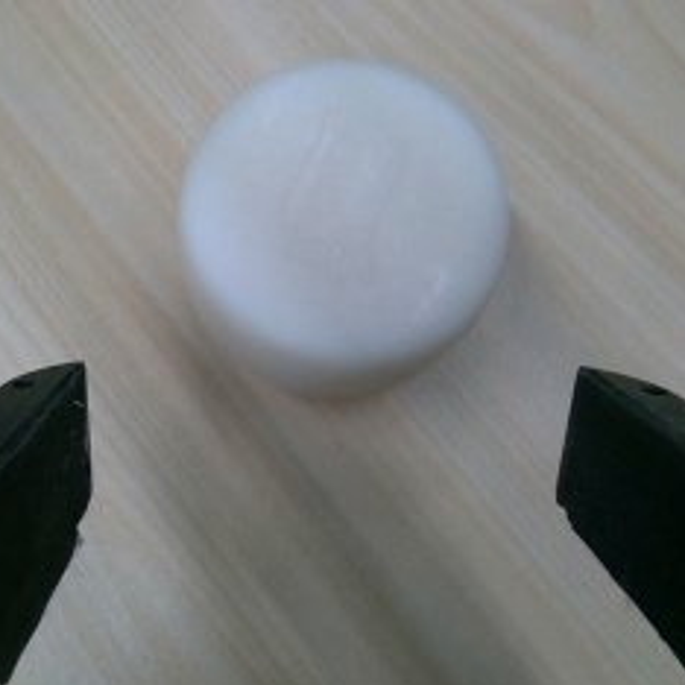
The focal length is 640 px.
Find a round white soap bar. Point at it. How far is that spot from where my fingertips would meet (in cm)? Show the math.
Where the fingertips would meet: pixel (312, 388), depth ~ 11.2 cm
Round white soap bar: pixel (346, 200), depth ~ 11.7 cm
Ahead = object depth - fingertip depth = 11.7 - 11.2 = 0.5 cm
Right of the fingertips ~ 0.7 cm
Down from the fingertips ~ -3.4 cm
Distance = sqrt(ahead**2 + right**2 + down**2) = sqrt(0.5**2 + 0.7**2 + (-3.4)**2) = 3.5 cm
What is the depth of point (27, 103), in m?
0.16
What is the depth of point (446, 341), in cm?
12.0
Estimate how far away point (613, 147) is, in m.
0.15
